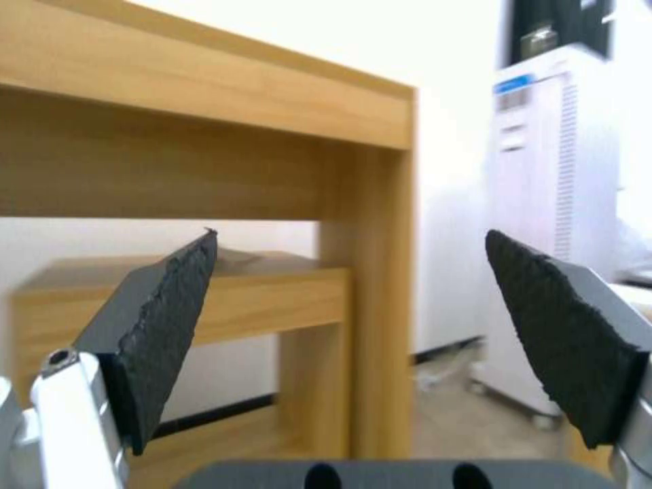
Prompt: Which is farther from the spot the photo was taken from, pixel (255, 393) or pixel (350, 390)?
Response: Pixel (255, 393)

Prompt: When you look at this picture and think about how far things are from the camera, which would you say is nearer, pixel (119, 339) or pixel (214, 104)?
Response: Pixel (119, 339)

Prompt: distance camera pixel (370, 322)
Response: 800 mm

